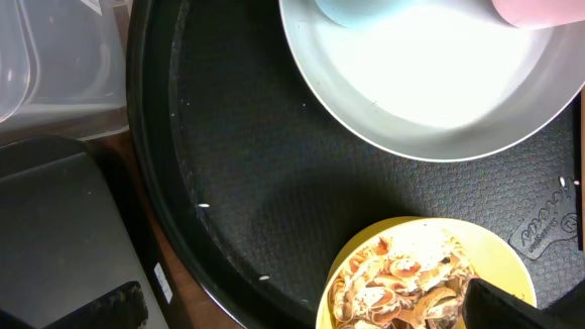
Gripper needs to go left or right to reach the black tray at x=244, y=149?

Left.

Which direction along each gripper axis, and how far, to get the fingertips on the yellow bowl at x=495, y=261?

10.9cm right, 5.1cm down, 7.7cm forward.

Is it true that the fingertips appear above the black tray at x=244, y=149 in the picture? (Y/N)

N.

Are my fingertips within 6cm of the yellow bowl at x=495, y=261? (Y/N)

N.

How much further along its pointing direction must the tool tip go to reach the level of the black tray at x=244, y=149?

Approximately 11.9cm.

